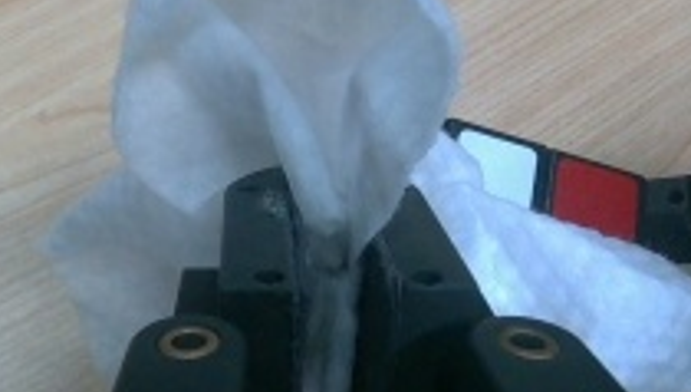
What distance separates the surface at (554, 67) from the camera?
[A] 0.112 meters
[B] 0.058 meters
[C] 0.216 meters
[C]
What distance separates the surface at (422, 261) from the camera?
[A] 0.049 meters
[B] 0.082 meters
[B]
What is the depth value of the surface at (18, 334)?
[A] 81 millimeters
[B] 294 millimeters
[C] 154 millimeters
[C]
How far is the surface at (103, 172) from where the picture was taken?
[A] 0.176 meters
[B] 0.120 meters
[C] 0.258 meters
[A]
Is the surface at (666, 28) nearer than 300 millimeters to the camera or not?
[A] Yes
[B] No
[A]
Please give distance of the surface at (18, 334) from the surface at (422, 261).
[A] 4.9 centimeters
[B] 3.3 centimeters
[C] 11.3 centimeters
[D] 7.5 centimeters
[C]
